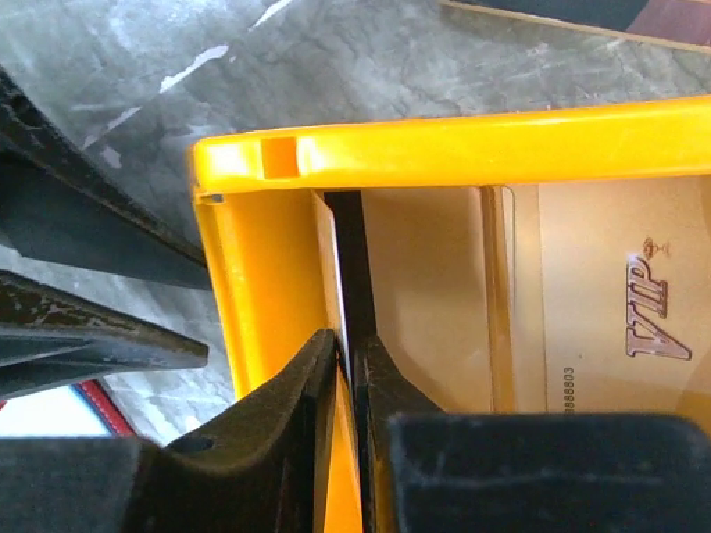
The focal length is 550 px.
How far is the spot at pixel (x=56, y=189) from the spot at pixel (x=118, y=28), in millimetres? Answer in JSON.
=> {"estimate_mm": 62}
Please determine how far apart the spot at pixel (x=629, y=523) and the spot at pixel (x=97, y=297) are. In millimetres, please. Answer in JSON.
=> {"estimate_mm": 231}
Need depth of the spot at pixel (x=61, y=96) from the camera. In millimetres, please. Answer in JSON.
=> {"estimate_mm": 203}
farther from camera: the spot at pixel (x=97, y=297) or the spot at pixel (x=118, y=28)? Answer in JSON.
=> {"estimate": "spot at pixel (x=97, y=297)"}
What's the spatial distance between the spot at pixel (x=61, y=96) and the spot at pixel (x=299, y=310), in millimetres? Answer in JSON.
=> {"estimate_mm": 126}
